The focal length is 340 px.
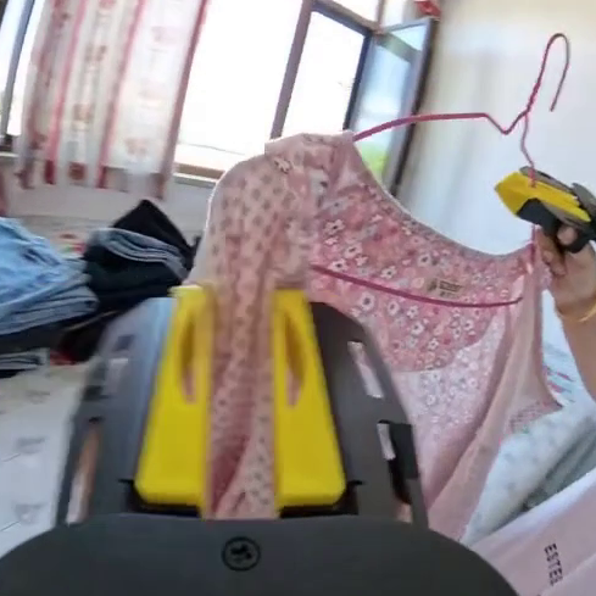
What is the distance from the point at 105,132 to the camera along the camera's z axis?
165.8cm

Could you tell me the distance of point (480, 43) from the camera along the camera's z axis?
1.841 meters

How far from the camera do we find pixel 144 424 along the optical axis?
69 mm

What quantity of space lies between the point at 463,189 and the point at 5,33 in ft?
9.866

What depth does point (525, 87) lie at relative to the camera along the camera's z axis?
1.666 metres

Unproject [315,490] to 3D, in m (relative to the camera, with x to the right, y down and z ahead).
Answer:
(0.004, 0.039, 0.064)

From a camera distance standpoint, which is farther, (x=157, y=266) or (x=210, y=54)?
(x=210, y=54)

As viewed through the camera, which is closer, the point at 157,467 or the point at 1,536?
the point at 157,467

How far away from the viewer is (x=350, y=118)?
8.526 feet

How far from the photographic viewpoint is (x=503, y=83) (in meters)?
1.779

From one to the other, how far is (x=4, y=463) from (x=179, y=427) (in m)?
0.669

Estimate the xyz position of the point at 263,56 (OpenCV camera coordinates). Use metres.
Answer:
(-0.192, -1.699, 2.070)

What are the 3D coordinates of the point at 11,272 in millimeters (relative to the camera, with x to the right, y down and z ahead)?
(-651, -56, 610)

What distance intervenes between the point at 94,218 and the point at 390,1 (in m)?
2.935

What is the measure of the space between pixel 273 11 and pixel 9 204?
2.201 meters

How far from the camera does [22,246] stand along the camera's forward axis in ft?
2.275

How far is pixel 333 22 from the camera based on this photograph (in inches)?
87.19

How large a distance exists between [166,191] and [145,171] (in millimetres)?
186

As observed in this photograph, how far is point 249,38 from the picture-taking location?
195.1 centimetres

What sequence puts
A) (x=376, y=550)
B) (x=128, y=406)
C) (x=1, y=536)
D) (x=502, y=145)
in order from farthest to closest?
(x=502, y=145) → (x=1, y=536) → (x=128, y=406) → (x=376, y=550)

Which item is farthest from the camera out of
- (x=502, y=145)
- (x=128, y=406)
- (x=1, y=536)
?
(x=502, y=145)

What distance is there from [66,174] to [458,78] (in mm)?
2667
